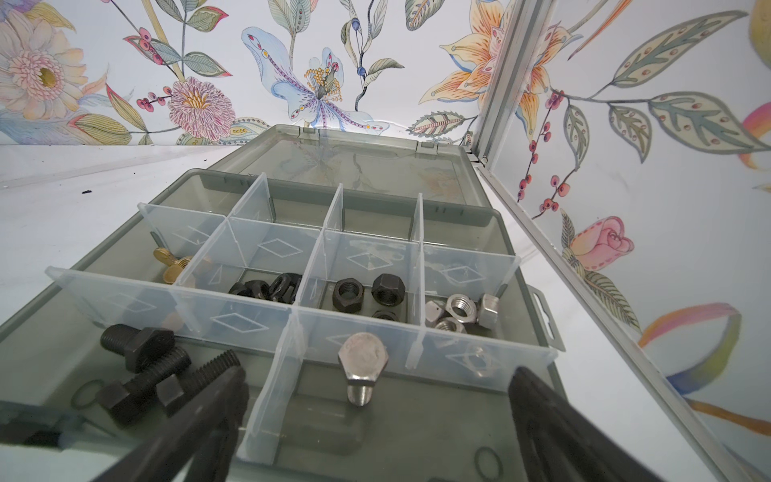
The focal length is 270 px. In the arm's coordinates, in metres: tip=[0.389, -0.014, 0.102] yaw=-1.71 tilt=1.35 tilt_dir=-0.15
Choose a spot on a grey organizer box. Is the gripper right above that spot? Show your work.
Grey organizer box: pixel (255, 228)
Spot straight below the gripper: (366, 460)
Gap right in the image ≈ -0.091 m
Gap up in the image ≈ 0.117 m
Image right, in the arm's axes = (cos(yaw), sin(yaw)) = (cos(-1.71), sin(-1.71)) = (-0.139, -0.990)
Image up, in the arm's axes = (-sin(yaw), cos(yaw)) = (0.990, -0.139)
Move = gap right · image right + gap up · image up = -0.091 · (-0.139, -0.990) + 0.117 · (0.990, -0.139) = (0.128, 0.074) m
New position = tip + move = (0.389, -0.014) + (0.128, 0.074) = (0.517, 0.060) m
Length of the move = √(0.128² + 0.074²) = 0.148 m
Lined up (within 0.02 m)? 0.148 ≥ 0.02, so no
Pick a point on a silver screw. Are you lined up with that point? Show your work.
Silver screw: pixel (362, 355)
Spot straight below the gripper: (366, 460)
Gap right in the image ≈ -0.005 m
Gap up in the image ≈ 0.031 m
Image right, in the arm's axes = (cos(yaw), sin(yaw)) = (cos(-1.71), sin(-1.71)) = (-0.139, -0.990)
Image up, in the arm's axes = (-sin(yaw), cos(yaw)) = (0.990, -0.139)
Move = gap right · image right + gap up · image up = -0.005 · (-0.139, -0.990) + 0.031 · (0.990, -0.139) = (0.031, 0.001) m
New position = tip + move = (0.389, -0.014) + (0.031, 0.001) = (0.420, -0.013) m
Length of the move = √(0.031² + 0.001²) = 0.031 m
Lined up (within 0.02 m)? 0.031 ≥ 0.02, so no
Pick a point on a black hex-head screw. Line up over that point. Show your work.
Black hex-head screw: pixel (143, 345)
Spot straight below the gripper: (366, 460)
Gap right in the image ≈ -0.139 m
Gap up in the image ≈ 0.043 m
Image right, in the arm's axes = (cos(yaw), sin(yaw)) = (cos(-1.71), sin(-1.71)) = (-0.139, -0.990)
Image up, in the arm's axes = (-sin(yaw), cos(yaw)) = (0.990, -0.139)
Move = gap right · image right + gap up · image up = -0.139 · (-0.139, -0.990) + 0.043 · (0.990, -0.139) = (0.062, 0.132) m
New position = tip + move = (0.389, -0.014) + (0.062, 0.132) = (0.451, 0.118) m
Length of the move = √(0.062² + 0.132²) = 0.146 m
Lined up before moving (within 0.02 m)? 0.146 ≥ 0.02, so no
